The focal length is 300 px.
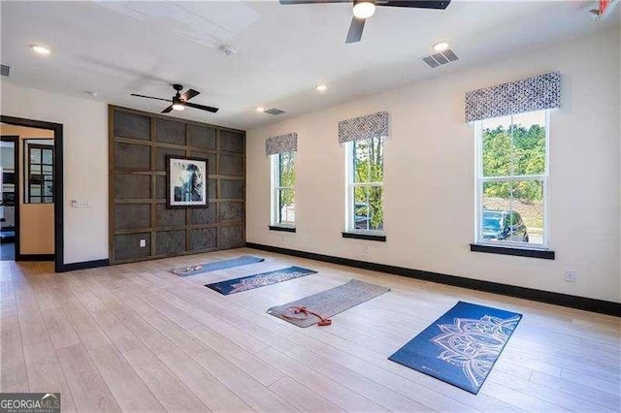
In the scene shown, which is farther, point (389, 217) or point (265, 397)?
point (389, 217)

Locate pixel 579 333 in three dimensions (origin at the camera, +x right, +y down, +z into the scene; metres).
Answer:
(2.35, 1.11, 2.66)

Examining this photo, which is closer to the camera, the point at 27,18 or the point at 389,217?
the point at 27,18

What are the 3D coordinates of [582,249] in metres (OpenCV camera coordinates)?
(2.88, 0.46, 3.22)

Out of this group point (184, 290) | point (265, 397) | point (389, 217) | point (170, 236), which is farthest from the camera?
point (170, 236)

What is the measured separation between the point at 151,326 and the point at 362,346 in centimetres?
196

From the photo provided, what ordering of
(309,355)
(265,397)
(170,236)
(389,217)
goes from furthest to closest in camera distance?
(170,236)
(389,217)
(309,355)
(265,397)

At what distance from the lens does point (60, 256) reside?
4875mm

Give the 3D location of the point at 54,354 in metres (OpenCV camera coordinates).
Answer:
(-1.96, 1.13, 2.33)

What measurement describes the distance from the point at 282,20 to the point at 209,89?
2239mm

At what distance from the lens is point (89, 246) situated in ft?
17.1

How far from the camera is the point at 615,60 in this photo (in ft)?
10.0

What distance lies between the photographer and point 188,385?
1960 millimetres

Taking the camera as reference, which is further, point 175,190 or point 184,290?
point 175,190

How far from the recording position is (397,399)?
5.99ft

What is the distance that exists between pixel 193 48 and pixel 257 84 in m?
1.25

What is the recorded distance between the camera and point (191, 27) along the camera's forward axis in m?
2.99

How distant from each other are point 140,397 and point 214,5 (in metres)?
3.02

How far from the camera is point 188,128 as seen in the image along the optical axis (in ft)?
21.1

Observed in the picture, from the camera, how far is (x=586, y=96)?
3.20 m

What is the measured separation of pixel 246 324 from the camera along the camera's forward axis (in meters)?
2.94

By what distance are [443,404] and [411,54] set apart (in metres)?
3.48

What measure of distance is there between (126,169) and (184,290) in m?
2.95
